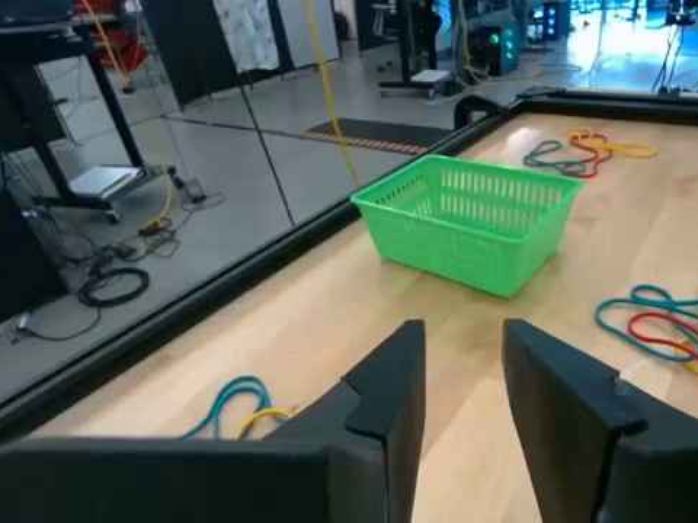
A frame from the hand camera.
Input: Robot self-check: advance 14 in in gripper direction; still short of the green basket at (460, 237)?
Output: no
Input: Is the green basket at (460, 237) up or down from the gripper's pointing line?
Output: down
